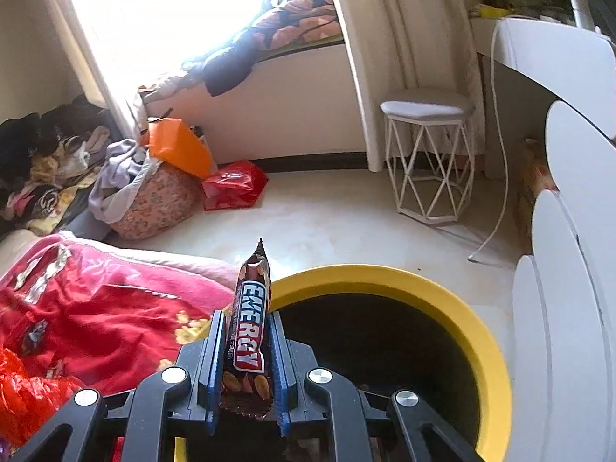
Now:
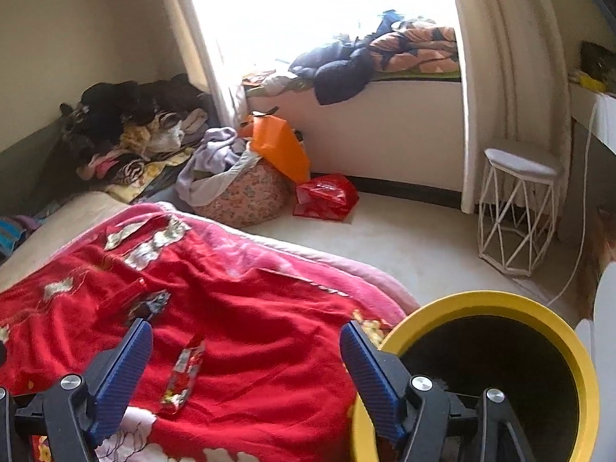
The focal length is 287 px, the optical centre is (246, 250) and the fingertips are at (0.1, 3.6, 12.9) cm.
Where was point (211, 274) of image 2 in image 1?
[69, 298]
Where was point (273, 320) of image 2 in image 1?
[108, 333]
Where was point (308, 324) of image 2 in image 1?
[134, 332]
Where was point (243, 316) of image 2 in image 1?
[90, 333]
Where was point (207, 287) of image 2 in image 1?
[67, 311]
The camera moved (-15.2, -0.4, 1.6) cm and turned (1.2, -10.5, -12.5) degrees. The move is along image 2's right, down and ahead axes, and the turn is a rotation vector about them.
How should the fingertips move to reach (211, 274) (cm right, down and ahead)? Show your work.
Match in image 1: (69, 298)
Lens distortion: too large to triangulate
Depth by eye ≈ 38.5 cm
Right of the camera = (x − centre x) × depth / focal length = (211 − 246) × 38.5 / 287 = -4.7 cm
Down from the camera = (y − centre y) × depth / focal length = (274 − 250) × 38.5 / 287 = 3.2 cm
Offset = (right, down, depth) − fingertips = (-4.7, 3.2, 38.5) − (0.1, 3.6, 12.9) = (-4.8, -0.4, 25.6) cm
Between the fingers? no
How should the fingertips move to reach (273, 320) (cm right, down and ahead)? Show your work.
Match in image 1: (108, 333)
Lens distortion: too large to triangulate
Depth by eye ≈ 30.8 cm
Right of the camera ≈ 3.0 cm
Down from the camera ≈ 7.7 cm
Offset = (right, down, depth) − fingertips = (3.0, 7.7, 30.8) − (0.1, 3.6, 12.9) = (2.9, 4.1, 17.9) cm
Between the fingers? no
